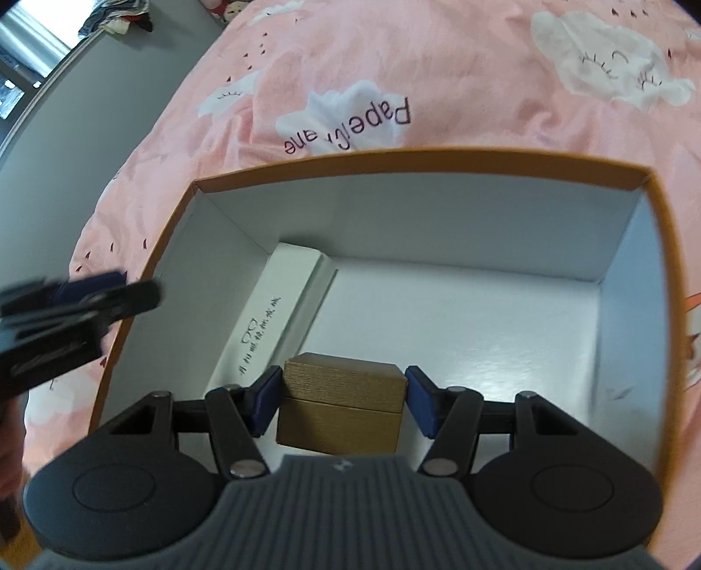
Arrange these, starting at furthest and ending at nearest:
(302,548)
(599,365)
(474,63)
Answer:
1. (474,63)
2. (599,365)
3. (302,548)

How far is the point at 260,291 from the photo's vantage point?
0.864ft

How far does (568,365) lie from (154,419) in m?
0.22

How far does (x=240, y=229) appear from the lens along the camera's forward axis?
26.4 centimetres

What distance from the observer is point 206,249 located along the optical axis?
9.96 inches

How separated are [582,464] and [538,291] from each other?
172 millimetres

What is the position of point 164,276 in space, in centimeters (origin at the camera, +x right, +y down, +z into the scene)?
(-13.5, -1.4, 22.0)

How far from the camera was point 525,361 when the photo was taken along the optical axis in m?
0.18

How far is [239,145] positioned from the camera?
0.33 meters

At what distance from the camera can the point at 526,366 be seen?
0.603 feet

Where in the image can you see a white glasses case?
(272, 316)

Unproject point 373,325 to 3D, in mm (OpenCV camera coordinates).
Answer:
(21, 22, 239)

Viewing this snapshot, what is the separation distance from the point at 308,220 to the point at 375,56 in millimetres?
176

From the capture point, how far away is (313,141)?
30.0 centimetres

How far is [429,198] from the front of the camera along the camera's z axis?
16.8 centimetres

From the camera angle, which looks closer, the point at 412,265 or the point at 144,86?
the point at 412,265

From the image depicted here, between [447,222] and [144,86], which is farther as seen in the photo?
[144,86]

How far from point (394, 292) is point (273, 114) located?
0.775ft

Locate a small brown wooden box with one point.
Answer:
(342,408)

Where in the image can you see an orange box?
(421, 160)
